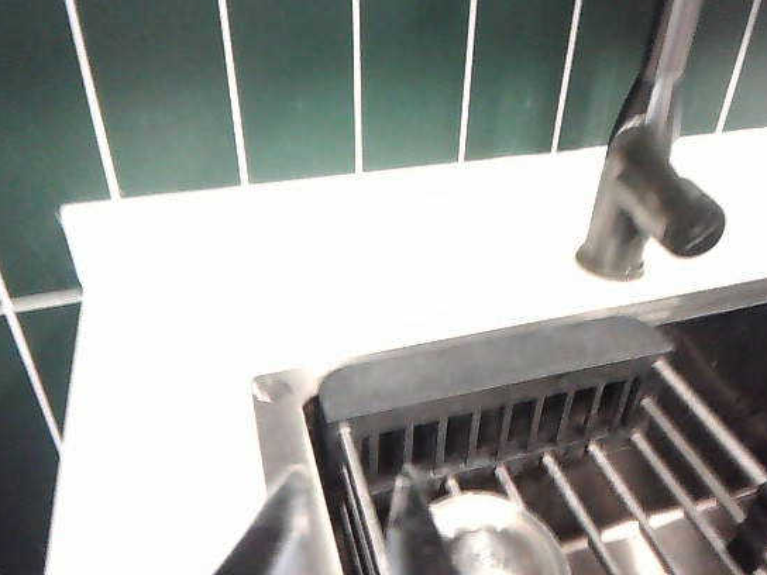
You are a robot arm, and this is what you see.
With the gripper as reference, the faucet at [650, 181] sits to the right.
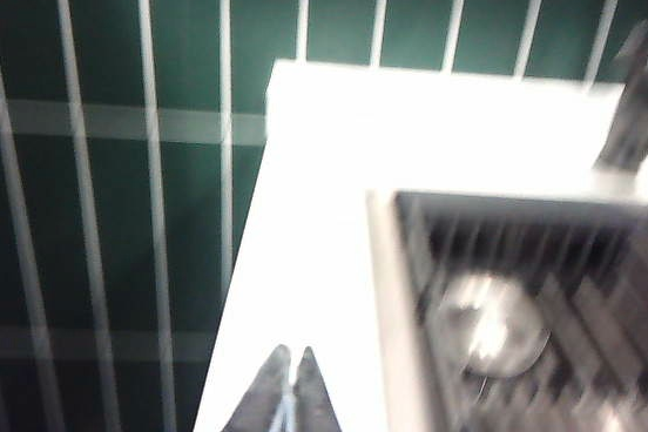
With the gripper as reference, the shiny drain at [490, 319] sits to the right.
